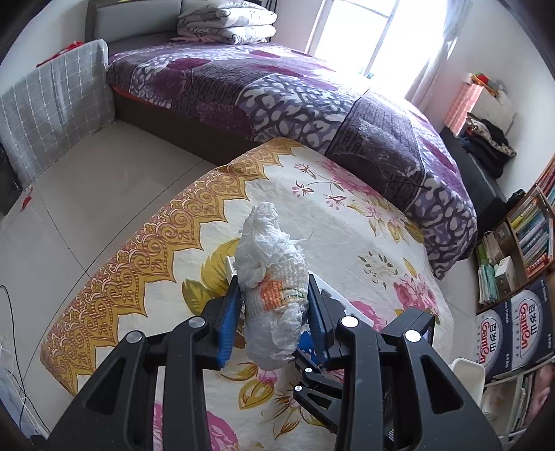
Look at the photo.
The actual distance between the spot at pixel (143, 84) and the spot at pixel (184, 124) is close to 28.9cm.
In this image, the depth of the spot at pixel (249, 197) is roughly 37.0cm.
Of the spot at pixel (145, 168) and the spot at pixel (419, 155), the one with the larger depth is the spot at pixel (145, 168).
The distance between the camera and the spot at pixel (330, 267) comes out to 32.5cm.
